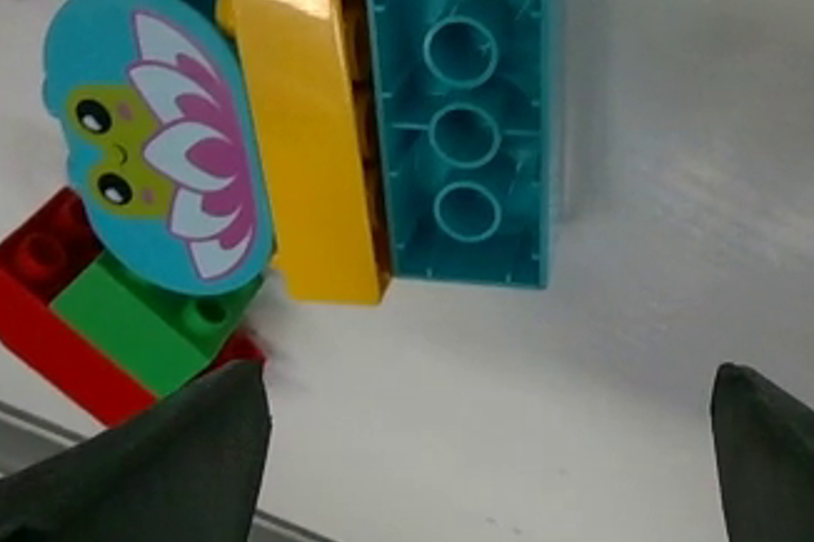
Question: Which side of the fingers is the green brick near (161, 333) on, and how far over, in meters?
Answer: 0.070 to the left

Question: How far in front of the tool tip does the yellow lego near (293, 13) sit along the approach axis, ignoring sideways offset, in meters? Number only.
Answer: 0.053

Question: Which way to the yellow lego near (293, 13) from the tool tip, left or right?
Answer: left

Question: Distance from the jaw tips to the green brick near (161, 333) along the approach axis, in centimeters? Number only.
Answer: 3.8

